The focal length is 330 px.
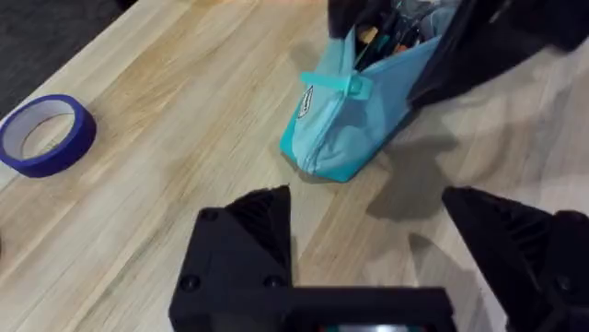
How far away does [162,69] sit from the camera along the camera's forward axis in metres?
0.423

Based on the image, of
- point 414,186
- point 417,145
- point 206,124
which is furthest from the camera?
point 206,124

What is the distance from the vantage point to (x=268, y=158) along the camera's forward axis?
343mm

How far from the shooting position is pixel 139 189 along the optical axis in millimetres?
341

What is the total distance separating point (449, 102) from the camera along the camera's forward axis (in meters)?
0.353

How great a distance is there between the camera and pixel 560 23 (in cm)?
14.0

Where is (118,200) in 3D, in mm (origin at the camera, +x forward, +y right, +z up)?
(337, -175, -31)

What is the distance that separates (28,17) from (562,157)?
2698mm

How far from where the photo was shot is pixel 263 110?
1.228 ft

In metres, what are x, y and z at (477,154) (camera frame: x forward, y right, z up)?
(0.321, 0.177, 0.014)

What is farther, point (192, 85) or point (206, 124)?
point (192, 85)

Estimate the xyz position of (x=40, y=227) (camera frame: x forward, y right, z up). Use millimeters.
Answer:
(331, -249, -57)

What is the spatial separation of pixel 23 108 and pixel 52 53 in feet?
6.112

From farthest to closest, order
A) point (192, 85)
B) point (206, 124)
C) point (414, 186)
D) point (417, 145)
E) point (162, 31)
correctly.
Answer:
point (162, 31), point (192, 85), point (206, 124), point (417, 145), point (414, 186)

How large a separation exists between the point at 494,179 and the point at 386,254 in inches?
4.93

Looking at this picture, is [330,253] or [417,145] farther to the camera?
[417,145]

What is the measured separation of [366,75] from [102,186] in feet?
0.930

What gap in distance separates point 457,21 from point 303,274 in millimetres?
215

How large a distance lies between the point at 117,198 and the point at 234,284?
26.8cm

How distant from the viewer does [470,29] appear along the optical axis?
14.4cm

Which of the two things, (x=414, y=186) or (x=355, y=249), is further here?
(x=414, y=186)

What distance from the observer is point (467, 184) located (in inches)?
12.08

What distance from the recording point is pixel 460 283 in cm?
26.7
